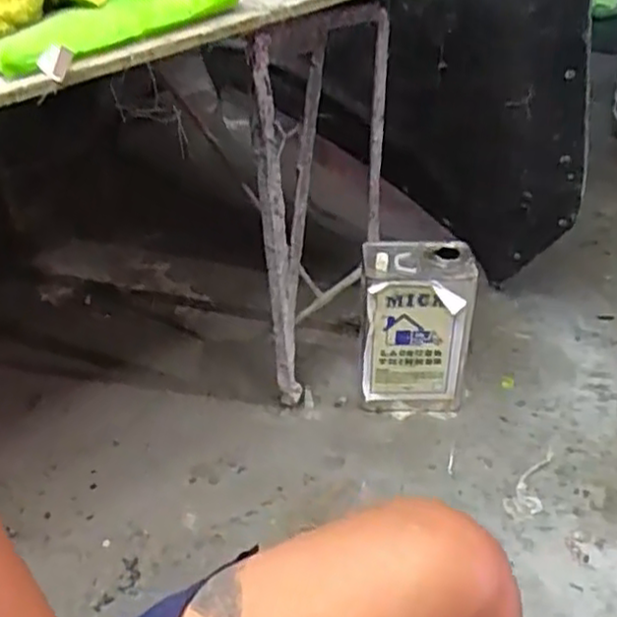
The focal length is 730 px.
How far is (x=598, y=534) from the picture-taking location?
0.92 meters

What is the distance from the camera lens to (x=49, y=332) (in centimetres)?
133.4

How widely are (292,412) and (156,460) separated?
0.21 m

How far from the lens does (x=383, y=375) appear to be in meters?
1.07

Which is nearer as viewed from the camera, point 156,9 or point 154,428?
point 156,9

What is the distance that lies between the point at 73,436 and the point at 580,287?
3.154 feet

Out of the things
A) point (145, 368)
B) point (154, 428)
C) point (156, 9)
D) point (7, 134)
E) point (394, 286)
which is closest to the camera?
point (156, 9)

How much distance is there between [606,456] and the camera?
102.8 cm

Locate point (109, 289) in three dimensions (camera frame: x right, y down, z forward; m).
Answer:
(-0.381, -0.036, 1.412)

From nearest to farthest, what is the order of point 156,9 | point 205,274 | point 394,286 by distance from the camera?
point 156,9 < point 394,286 < point 205,274

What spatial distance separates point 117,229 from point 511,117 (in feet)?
3.25

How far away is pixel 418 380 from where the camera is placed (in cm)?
108.0

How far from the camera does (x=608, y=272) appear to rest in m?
1.42

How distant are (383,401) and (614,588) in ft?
1.30

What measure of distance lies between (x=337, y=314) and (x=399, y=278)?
31.0 centimetres

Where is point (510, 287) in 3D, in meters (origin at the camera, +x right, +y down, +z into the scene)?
(0.382, -0.039, 1.381)

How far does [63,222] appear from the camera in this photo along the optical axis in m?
1.65

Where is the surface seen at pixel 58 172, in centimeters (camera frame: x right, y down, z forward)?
(-59.1, -32.1, 174.0)

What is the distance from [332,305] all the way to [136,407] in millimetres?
382

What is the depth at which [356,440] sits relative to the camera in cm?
107.1

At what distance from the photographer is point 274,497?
985mm

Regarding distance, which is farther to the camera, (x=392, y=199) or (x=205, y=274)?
(x=392, y=199)

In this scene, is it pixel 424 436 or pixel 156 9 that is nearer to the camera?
pixel 156 9
